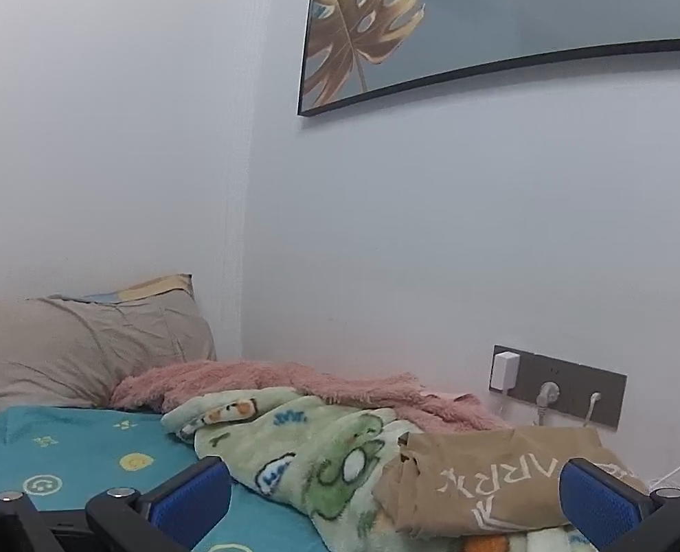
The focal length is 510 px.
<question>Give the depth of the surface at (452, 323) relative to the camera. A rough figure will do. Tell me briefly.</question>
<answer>About 95cm.</answer>
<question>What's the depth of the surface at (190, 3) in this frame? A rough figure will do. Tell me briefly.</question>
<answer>Maybe 147cm.</answer>
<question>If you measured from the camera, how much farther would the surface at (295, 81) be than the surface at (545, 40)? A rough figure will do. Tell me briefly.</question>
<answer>Around 69cm, I think.</answer>
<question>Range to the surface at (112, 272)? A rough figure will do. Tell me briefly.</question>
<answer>Looks like 139cm.</answer>
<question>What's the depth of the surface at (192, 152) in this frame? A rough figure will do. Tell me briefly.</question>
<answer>153cm.</answer>
